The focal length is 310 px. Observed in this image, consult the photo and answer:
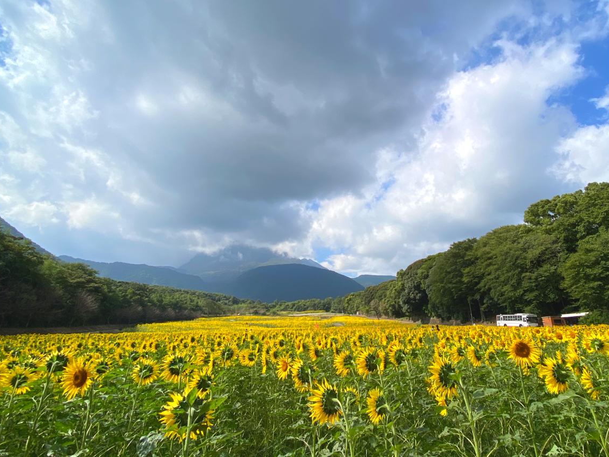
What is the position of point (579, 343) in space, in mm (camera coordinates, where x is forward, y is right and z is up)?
(6936, 6501, -2711)

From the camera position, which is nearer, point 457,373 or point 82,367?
point 457,373

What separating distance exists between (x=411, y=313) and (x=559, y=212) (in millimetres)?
36606

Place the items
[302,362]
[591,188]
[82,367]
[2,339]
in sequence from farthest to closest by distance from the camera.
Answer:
[591,188] > [2,339] > [302,362] > [82,367]

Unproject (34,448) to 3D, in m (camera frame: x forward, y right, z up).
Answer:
(3.66, -3.08, -2.52)

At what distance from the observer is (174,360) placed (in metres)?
4.05

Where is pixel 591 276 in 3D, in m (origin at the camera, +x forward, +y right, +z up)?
(31.90, 31.29, -5.21)

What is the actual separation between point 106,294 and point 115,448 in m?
64.6

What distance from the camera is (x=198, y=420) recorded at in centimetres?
221

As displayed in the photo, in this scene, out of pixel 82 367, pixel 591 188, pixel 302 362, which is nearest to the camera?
pixel 82 367

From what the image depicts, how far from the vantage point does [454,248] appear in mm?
56327

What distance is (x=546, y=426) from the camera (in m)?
3.80

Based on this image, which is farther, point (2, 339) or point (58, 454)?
point (2, 339)

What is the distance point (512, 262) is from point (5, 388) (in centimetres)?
5091

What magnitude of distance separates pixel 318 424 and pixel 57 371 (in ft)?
9.31

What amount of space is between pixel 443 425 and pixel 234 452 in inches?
115

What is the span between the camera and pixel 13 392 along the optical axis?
3345mm

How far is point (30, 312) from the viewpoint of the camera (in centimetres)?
3830

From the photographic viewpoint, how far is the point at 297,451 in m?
3.46

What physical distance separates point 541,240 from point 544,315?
33.8 feet

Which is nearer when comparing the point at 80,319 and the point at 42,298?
the point at 42,298

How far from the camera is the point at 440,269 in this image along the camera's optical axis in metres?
55.0

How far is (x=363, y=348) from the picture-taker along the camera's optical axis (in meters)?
6.62
